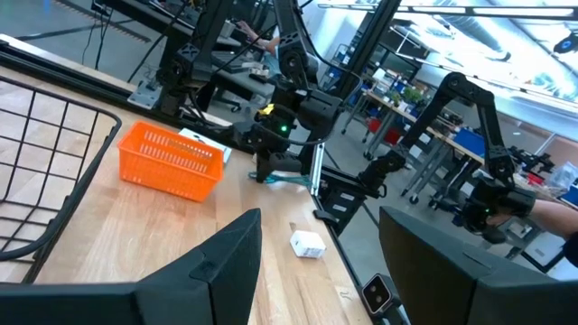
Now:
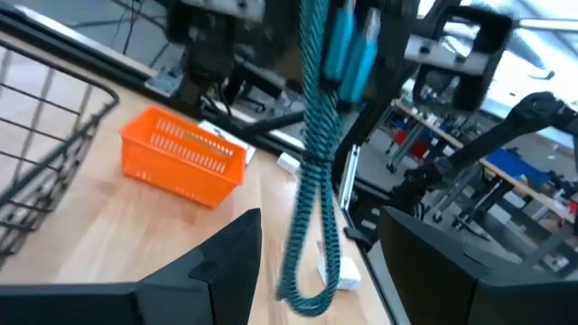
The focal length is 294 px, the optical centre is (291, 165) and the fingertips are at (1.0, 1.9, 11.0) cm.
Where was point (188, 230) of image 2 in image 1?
[181, 221]
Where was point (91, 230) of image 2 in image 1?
[105, 225]
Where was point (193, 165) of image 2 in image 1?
[180, 168]
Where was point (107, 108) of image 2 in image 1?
[116, 131]
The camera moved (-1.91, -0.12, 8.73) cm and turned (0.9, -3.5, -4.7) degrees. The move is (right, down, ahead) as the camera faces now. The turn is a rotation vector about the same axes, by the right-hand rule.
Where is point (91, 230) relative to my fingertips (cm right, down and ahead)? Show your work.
Same point in image 1: (105, 225)
Lens distortion: small
Without the rotation = (105, 225) rotated by (-0.9, 3.5, 4.7) degrees = (124, 213)
Disparity in x = 124 - 91 = 33 px
Pixels from centre = 124 - 291 = -167 px
Depth = (focal length * move right - pixels from centre * move ahead) / disparity = (294 * (-1.91) - (-167) * 8.73) / 33 = (-561.54 - (-1457.91)) / 33 = 896.37 / 33 = 27.2 cm
Right of the camera ~ -18.7 cm
Down from the camera ~ 6.1 cm
Offset = (right, down, depth) - fingertips = (-18.7, 6.1, 27.2) - (1.0, 1.9, 11.0) = (-19.7, 4.2, 16.2) cm
If I closed now, would that point be between the fingertips? no
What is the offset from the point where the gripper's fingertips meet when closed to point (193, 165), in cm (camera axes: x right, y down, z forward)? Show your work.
Same point in image 1: (180, 168)
Lens distortion: small
Without the rotation = (180, 168) rotated by (-0.9, 3.5, 4.7) degrees = (200, 164)
Disparity in x = 200 - 193 = 7 px, too small to triangulate
Depth by eye ~ 34.6 cm
Right of the camera = (x - centre x) * depth / focal length = (193 - 291) * 34.6 / 294 = -11.5 cm
Down from the camera = (y - centre y) * depth / focal length = (165 - 165) * 34.6 / 294 = 0.0 cm
Offset = (right, down, depth) - fingertips = (-11.5, 0.0, 34.6) - (1.0, 1.9, 11.0) = (-12.5, -1.9, 23.6) cm
If I closed now, would that point be between the fingertips? no
